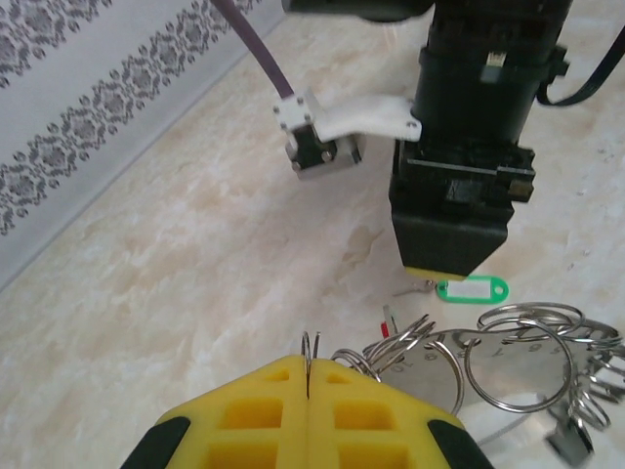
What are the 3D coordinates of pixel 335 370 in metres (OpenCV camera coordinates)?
(0.006, 0.029, 0.084)

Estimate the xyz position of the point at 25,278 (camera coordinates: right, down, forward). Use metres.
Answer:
(-0.391, 0.057, 0.530)

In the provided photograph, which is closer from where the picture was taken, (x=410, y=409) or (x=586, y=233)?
(x=410, y=409)

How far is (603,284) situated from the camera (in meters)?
0.252

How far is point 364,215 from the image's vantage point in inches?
14.35

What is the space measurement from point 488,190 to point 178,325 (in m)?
0.308

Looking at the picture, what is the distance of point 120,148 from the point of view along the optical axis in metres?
0.618

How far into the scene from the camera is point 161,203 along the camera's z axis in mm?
506

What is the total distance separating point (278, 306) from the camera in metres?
0.342

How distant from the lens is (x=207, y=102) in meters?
0.627

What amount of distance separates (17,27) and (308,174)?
0.509 m

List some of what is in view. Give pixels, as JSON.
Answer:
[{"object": "keyring", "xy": [467, 366]}]

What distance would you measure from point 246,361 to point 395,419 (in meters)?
0.275

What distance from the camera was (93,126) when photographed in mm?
582

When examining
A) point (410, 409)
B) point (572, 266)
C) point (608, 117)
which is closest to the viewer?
point (410, 409)

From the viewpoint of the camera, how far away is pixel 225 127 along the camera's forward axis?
0.557m

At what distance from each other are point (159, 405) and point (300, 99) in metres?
0.283

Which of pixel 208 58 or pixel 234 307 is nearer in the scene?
pixel 234 307
